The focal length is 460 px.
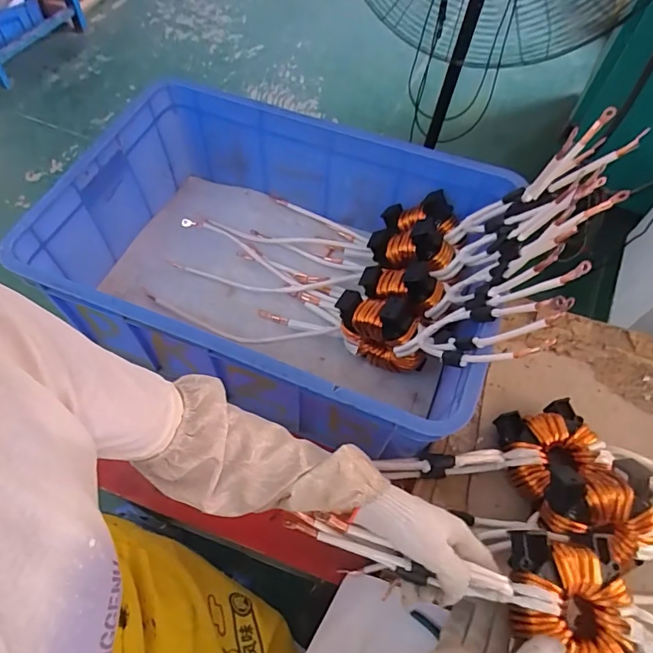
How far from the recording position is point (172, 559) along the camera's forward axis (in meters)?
0.524

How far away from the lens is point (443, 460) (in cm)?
55.4

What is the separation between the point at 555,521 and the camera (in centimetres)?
51.0

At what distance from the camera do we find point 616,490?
0.504 metres

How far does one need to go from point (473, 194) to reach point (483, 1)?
2.496 ft

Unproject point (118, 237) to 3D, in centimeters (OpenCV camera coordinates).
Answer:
(-34.6, -14.7, 76.4)

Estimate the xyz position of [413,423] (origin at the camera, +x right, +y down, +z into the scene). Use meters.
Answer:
(0.089, 0.100, 0.480)

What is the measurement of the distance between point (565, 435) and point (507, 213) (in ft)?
0.962

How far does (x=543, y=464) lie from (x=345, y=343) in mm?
309

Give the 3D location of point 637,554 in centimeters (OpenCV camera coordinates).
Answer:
(33.9, 25.0, 51.1)

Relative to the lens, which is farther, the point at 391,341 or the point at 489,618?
the point at 391,341

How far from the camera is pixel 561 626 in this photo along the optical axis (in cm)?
41.7

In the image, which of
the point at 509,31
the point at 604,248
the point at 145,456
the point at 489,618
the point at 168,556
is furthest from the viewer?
the point at 604,248

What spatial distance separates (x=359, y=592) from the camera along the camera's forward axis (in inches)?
20.52

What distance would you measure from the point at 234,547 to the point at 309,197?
0.753m

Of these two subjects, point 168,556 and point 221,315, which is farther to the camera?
point 221,315

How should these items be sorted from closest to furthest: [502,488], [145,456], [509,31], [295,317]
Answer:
[145,456] → [502,488] → [295,317] → [509,31]

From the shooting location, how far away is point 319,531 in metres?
0.447

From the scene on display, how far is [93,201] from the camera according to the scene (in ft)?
2.279

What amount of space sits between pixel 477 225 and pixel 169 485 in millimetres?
523

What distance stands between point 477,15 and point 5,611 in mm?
1434

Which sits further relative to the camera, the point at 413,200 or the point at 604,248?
the point at 604,248

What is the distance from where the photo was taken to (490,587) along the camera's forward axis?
43.2cm
